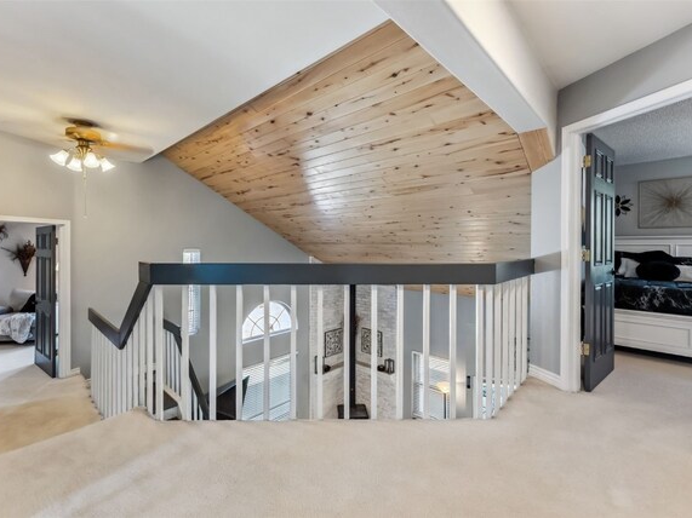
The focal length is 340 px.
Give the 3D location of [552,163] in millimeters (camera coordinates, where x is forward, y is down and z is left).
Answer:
(2603, -708, -1529)

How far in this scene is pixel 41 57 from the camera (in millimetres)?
1934

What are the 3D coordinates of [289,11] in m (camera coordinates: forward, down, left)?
(1.65, -1.21, 0.28)

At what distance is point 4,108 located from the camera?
2.66 metres

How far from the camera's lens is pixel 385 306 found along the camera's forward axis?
22.2ft

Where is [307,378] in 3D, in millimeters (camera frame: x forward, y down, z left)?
(6857, 2410, 795)

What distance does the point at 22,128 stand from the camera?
3.13 metres

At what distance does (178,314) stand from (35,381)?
5.55 feet

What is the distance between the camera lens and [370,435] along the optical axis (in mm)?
1828

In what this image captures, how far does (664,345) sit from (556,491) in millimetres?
2878

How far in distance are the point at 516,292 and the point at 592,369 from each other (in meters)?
0.81

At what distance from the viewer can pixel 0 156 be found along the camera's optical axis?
3.32 m

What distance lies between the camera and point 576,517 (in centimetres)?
132

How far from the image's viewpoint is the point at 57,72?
208 cm

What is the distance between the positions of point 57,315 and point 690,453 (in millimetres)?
5430

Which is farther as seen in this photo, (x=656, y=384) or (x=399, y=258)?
(x=399, y=258)

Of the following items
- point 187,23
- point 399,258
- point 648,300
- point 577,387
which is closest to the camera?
point 187,23

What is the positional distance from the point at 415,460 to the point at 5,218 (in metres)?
4.41

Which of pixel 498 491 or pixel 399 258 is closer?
pixel 498 491

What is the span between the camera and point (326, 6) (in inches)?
64.2

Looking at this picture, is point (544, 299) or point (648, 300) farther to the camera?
point (648, 300)

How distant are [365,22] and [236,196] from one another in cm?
391

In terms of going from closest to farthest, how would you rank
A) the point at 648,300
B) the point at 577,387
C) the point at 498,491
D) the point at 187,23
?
1. the point at 498,491
2. the point at 187,23
3. the point at 577,387
4. the point at 648,300
